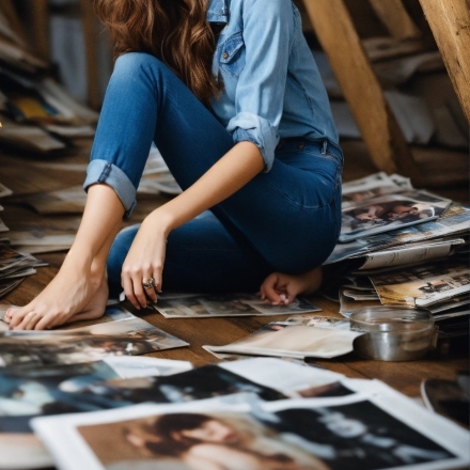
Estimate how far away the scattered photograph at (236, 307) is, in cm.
174.5
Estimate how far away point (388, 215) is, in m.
2.018
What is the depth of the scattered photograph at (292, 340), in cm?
147.9
